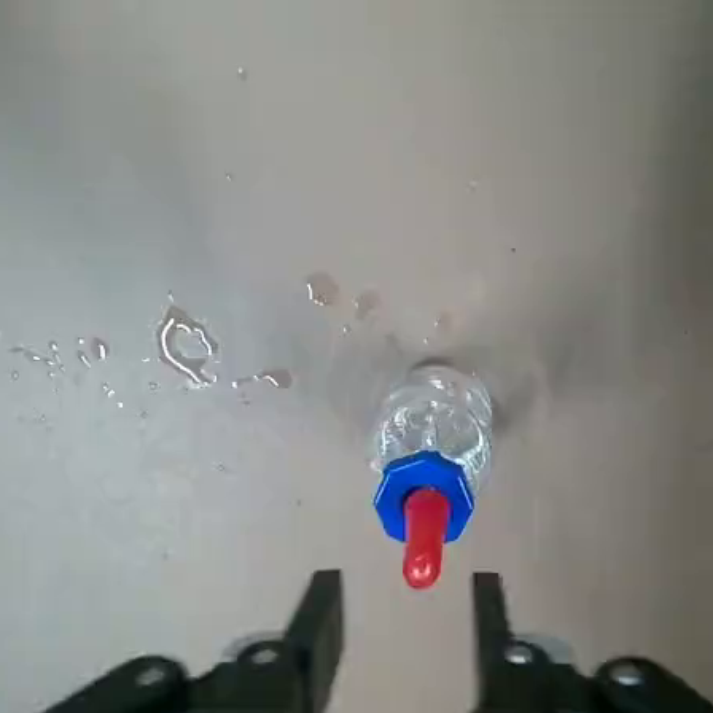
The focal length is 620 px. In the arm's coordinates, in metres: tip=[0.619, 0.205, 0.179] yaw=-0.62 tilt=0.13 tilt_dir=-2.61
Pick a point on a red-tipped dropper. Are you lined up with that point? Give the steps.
Red-tipped dropper: pixel (428, 510)
Spot straight below the gripper: (424, 522)
Gap right in the image ≈ 0.001 m
Gap up in the image ≈ -0.001 m
Image right, in the arm's axes = (cos(yaw), sin(yaw)) = (cos(-0.62), sin(-0.62)) = (0.814, -0.581)
Image up, in the arm's axes = (-sin(yaw), cos(yaw)) = (0.581, 0.814)
Move = gap right · image right + gap up · image up = 0.001 · (0.814, -0.581) + (-0.001) · (0.581, 0.814) = (0.000, -0.001) m
Target = tip + move = (0.619, 0.205) + (0.000, -0.001) = (0.619, 0.204) m
Distance to move = √(0.000² + (-0.001)²) = 0.001 m
Lined up (within 0.02 m)? 0.001 < 0.02, so yes
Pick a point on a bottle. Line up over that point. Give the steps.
Bottle: pixel (432, 444)
Spot straight below the gripper: (424, 522)
Gap right in the image ≈ 0.000 m
Gap up in the image ≈ 0.012 m
Image right, in the arm's axes = (cos(yaw), sin(yaw)) = (cos(-0.62), sin(-0.62)) = (0.814, -0.581)
Image up, in the arm's axes = (-sin(yaw), cos(yaw)) = (0.581, 0.814)
Move = gap right · image right + gap up · image up = 0.000 · (0.814, -0.581) + 0.012 · (0.581, 0.814) = (0.007, 0.010) m
Target = tip + move = (0.619, 0.205) + (0.007, 0.010) = (0.626, 0.215) m
Distance to move = √(0.007² + 0.010²) = 0.012 m
Lined up already (within 0.02 m)? 0.012 < 0.02, so yes
